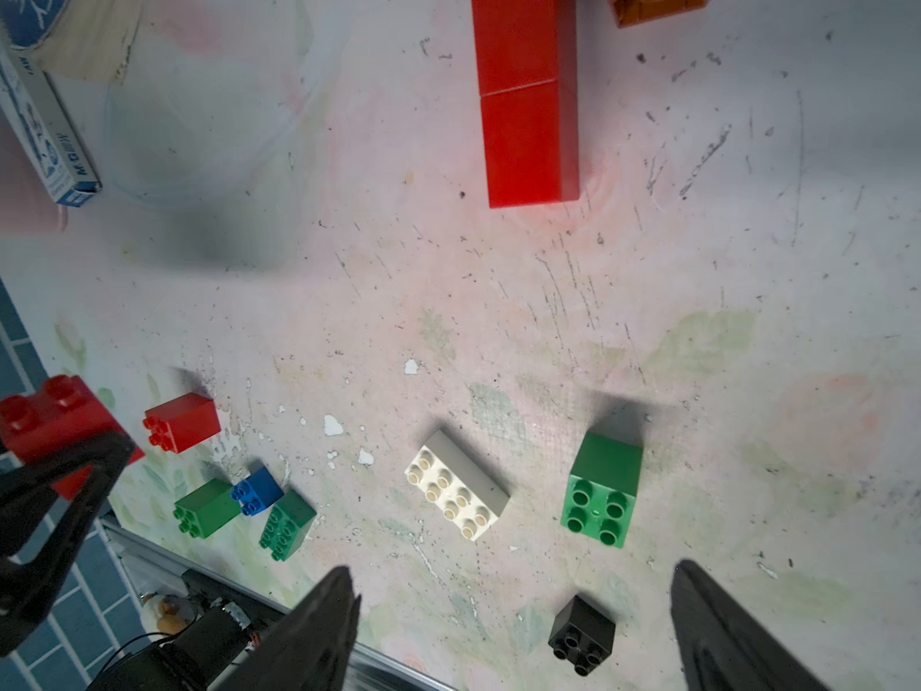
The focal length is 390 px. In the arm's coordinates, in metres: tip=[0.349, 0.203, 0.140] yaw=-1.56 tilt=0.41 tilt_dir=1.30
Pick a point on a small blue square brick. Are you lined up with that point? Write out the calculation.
Small blue square brick: pixel (258, 490)
Where the gripper would land: (601, 377)
Gap right in the picture ≈ -0.289 m
Gap up in the picture ≈ -0.147 m
Picture right, in the arm's axes = (cos(yaw), sin(yaw)) = (cos(-1.56), sin(-1.56)) = (0.011, -1.000)
Picture up, in the arm's axes = (-sin(yaw), cos(yaw)) = (1.000, 0.011)
Move = gap right · picture right + gap up · picture up = -0.289 · (0.011, -1.000) + (-0.147) · (1.000, 0.011) = (-0.150, 0.287) m
Target = tip + move = (0.349, 0.203) + (-0.150, 0.287) = (0.199, 0.490) m
Distance to move = √((-0.150)² + 0.287²) = 0.324 m
Lined up (within 0.02 m)? 0.324 ≥ 0.02, so no
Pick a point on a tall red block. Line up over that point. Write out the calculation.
Tall red block: pixel (523, 30)
Where the gripper would land: (601, 377)
Gap right in the picture ≈ -0.034 m
Gap up in the picture ≈ 0.135 m
Picture right, in the arm's axes = (cos(yaw), sin(yaw)) = (cos(-1.56), sin(-1.56)) = (0.011, -1.000)
Picture up, in the arm's axes = (-sin(yaw), cos(yaw)) = (1.000, 0.011)
Move = gap right · picture right + gap up · picture up = -0.034 · (0.011, -1.000) + 0.135 · (1.000, 0.011) = (0.135, 0.035) m
Target = tip + move = (0.349, 0.203) + (0.135, 0.035) = (0.484, 0.238) m
Distance to move = √(0.135² + 0.035²) = 0.139 m
Lined up already (within 0.02 m)? 0.139 ≥ 0.02, so no
